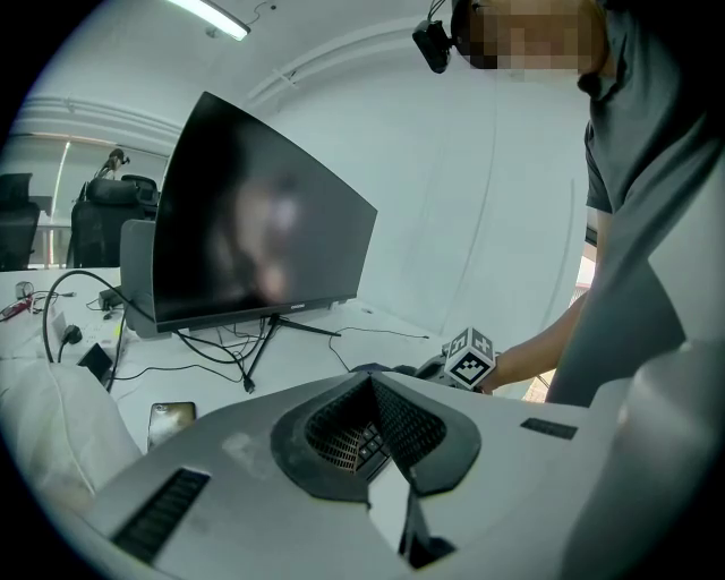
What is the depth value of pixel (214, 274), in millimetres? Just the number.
223

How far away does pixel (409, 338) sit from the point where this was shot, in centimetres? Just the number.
71.4

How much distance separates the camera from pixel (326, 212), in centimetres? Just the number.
39.3

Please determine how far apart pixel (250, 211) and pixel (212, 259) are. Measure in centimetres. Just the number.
10.2

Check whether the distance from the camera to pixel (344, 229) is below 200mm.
no

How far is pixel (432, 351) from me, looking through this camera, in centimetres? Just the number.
64.1

